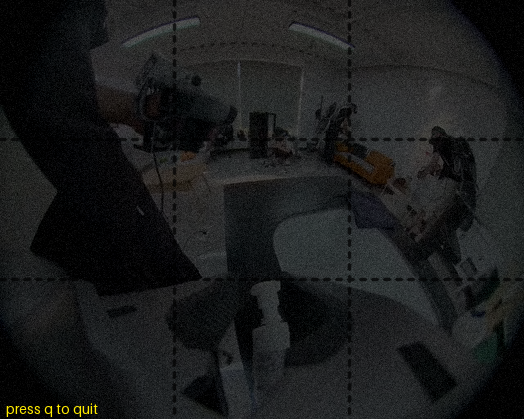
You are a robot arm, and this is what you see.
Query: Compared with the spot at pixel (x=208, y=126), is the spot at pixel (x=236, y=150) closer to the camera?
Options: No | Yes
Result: No
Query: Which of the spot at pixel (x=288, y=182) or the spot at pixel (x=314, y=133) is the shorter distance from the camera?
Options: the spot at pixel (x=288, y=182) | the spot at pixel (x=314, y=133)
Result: the spot at pixel (x=288, y=182)
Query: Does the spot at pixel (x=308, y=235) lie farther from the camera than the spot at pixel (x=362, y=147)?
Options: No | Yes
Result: No
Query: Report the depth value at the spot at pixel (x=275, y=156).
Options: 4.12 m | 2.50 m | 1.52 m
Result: 2.50 m
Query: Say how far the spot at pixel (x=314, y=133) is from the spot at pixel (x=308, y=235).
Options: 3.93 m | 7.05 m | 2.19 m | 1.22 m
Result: 3.93 m
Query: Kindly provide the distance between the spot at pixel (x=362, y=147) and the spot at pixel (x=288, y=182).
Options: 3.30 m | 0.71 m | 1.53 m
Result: 3.30 m
